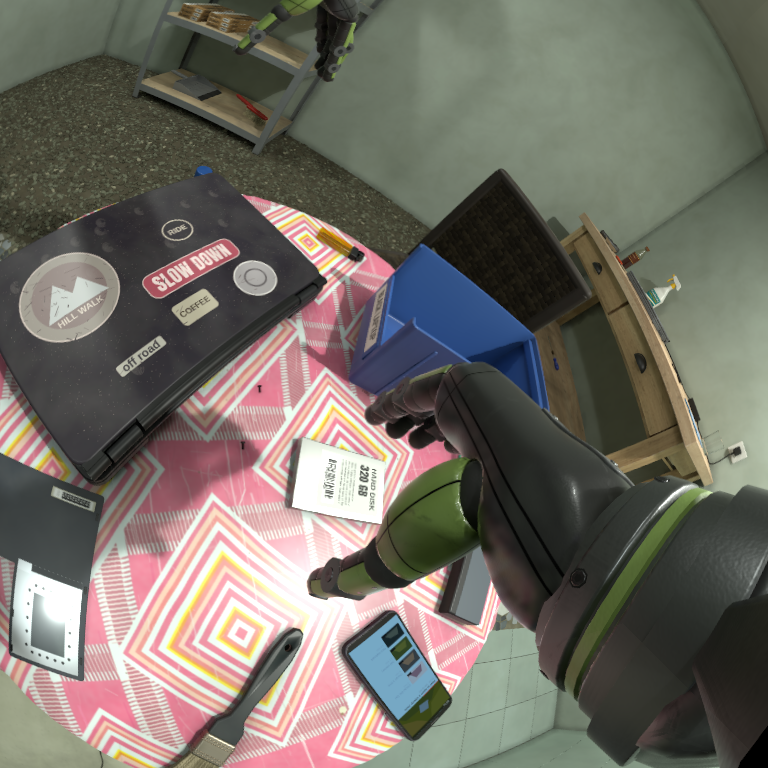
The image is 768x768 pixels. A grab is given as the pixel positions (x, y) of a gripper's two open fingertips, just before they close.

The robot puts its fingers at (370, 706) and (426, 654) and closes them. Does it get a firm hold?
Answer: Yes

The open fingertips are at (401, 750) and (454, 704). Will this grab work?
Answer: No

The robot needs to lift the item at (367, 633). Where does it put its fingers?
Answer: [[369, 707], [427, 654]]

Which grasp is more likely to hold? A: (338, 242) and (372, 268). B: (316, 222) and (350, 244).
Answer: A

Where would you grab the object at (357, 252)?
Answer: [[337, 245], [371, 267]]

